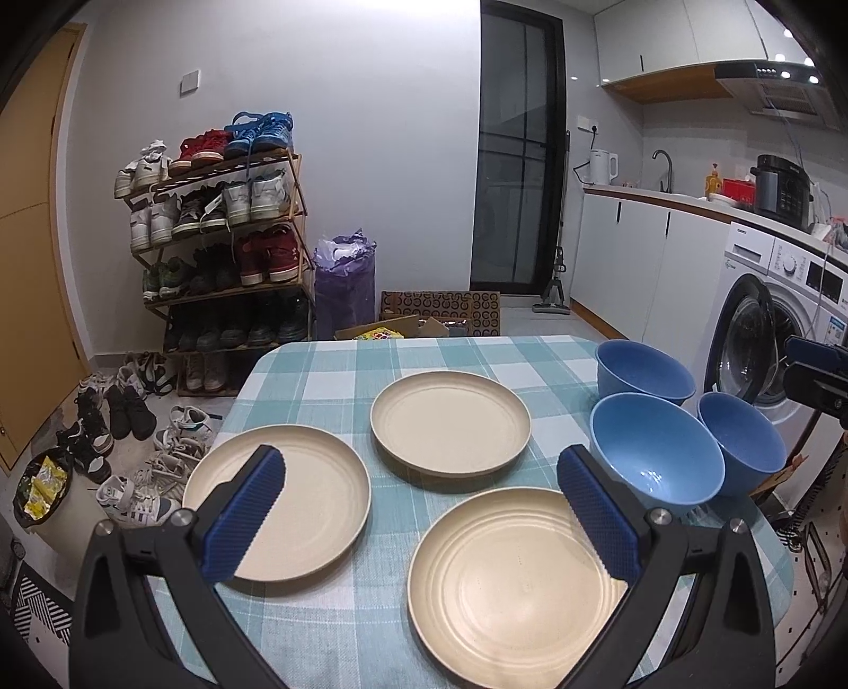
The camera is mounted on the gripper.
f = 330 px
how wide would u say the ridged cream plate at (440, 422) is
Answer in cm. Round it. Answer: Around 20 centimeters
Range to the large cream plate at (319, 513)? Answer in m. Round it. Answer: Around 0.28 meters
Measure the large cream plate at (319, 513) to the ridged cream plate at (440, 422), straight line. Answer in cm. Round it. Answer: Around 20 centimeters
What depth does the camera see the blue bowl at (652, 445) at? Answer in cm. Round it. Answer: Around 31 centimeters
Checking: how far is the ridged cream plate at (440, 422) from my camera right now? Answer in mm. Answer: Around 414 millimeters
